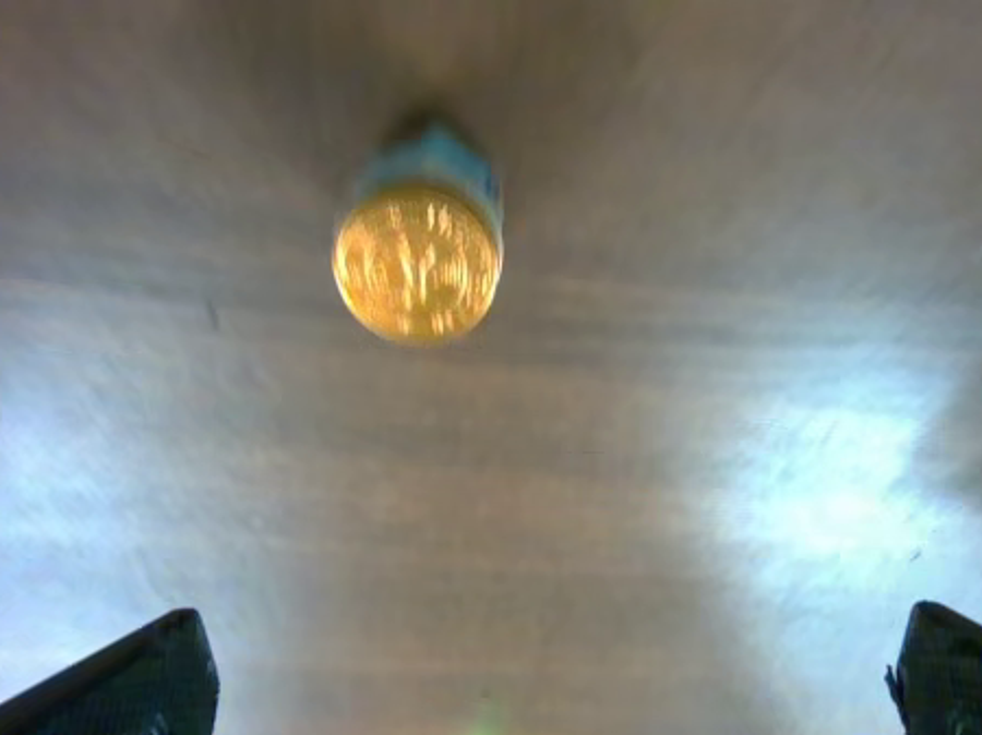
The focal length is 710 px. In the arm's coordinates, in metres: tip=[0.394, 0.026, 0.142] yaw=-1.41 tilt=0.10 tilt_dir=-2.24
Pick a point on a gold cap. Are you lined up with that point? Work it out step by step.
Gold cap: pixel (417, 254)
Where the gripper would land: (528, 258)
Gap right in the picture ≈ -0.027 m
Gap up in the picture ≈ 0.021 m
Picture right, in the arm's axes = (cos(yaw), sin(yaw)) = (cos(-1.41), sin(-1.41)) = (0.160, -0.987)
Picture up, in the arm's axes = (-sin(yaw), cos(yaw)) = (0.987, 0.160)
Move = gap right × picture right + gap up × picture up = -0.027 × (0.160, -0.987) + 0.021 × (0.987, 0.160) = (0.016, 0.030) m
Target = tip + move = (0.394, 0.026) + (0.016, 0.030) = (0.410, 0.056) m
Distance to move = √(0.016² + 0.030²) = 0.034 m
Lined up (within 0.02 m)? 0.034 ≥ 0.02, so no
